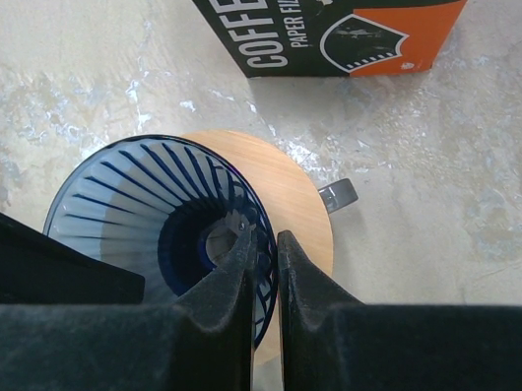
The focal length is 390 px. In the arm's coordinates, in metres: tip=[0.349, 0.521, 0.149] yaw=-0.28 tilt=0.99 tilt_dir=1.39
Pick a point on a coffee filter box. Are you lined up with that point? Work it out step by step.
Coffee filter box: at (378, 16)
Going straight down, the gripper lands at: (295, 234)
Offset right in the picture ~ 0.051 m
Offset up in the picture ~ 0.111 m
Picture right, in the arm's axes = (cos(yaw), sin(yaw)) = (cos(-0.28), sin(-0.28)) = (0.961, -0.276)
Picture up, in the arm's axes = (-sin(yaw), cos(yaw)) = (0.276, 0.961)
Move = offset right * picture right + offset up * picture up = 0.051 * (0.961, -0.276) + 0.111 * (0.276, 0.961) = (0.080, 0.093) m
Target = tip + move = (0.349, 0.521) + (0.080, 0.093) = (0.429, 0.614) m
Distance to move = sqrt(0.080**2 + 0.093**2) = 0.123 m
Lined up (within 0.02 m)? 0.123 >= 0.02, so no
